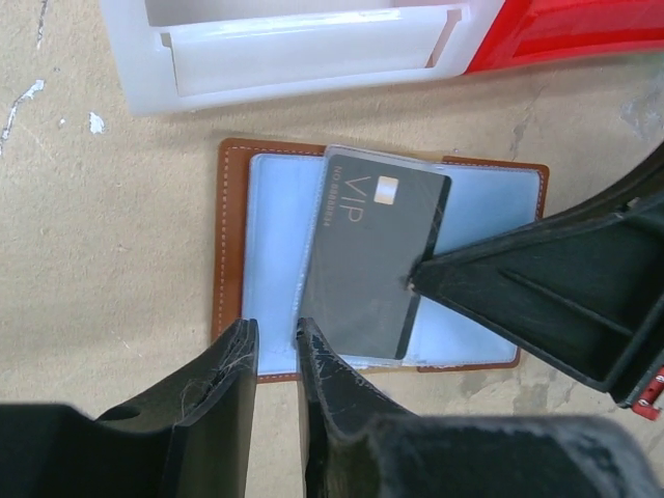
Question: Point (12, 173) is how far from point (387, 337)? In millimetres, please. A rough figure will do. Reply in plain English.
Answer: Estimated: 164 millimeters.

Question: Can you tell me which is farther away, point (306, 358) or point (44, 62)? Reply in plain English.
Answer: Looks like point (44, 62).

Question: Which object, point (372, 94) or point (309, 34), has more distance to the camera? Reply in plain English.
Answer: Point (372, 94), I'd say.

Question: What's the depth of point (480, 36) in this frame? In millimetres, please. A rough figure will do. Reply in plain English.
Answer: Point (480, 36) sits about 155 millimeters away.

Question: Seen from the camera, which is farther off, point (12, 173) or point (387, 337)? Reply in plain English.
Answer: That would be point (387, 337).

